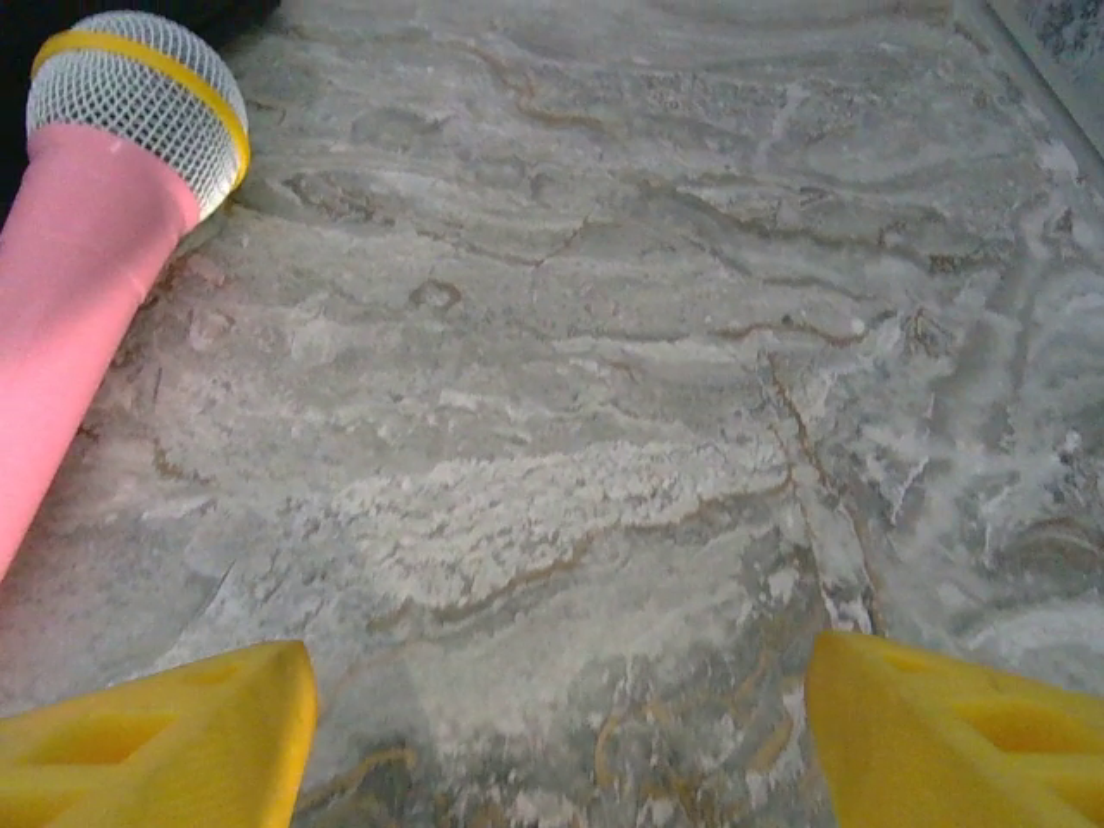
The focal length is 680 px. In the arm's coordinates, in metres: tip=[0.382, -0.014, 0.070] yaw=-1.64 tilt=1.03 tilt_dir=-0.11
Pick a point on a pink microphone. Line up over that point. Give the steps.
Pink microphone: pixel (85, 294)
Going straight down, the gripper lands at: (546, 730)
Gap right in the picture ≈ -0.106 m
Gap up in the picture ≈ 0.086 m
Picture right, in the arm's axes = (cos(yaw), sin(yaw)) = (cos(-1.64), sin(-1.64)) = (-0.069, -0.998)
Picture up, in the arm's axes = (-sin(yaw), cos(yaw)) = (0.998, -0.069)
Move = gap right × picture right + gap up × picture up = -0.106 × (-0.069, -0.998) + 0.086 × (0.998, -0.069) = (0.093, 0.100) m
Target = tip + move = (0.382, -0.014) + (0.093, 0.100) = (0.475, 0.086) m
Distance to move = √(0.093² + 0.100²) = 0.137 m
Lined up before the move (within 0.02 m)? 0.137 ≥ 0.02, so no
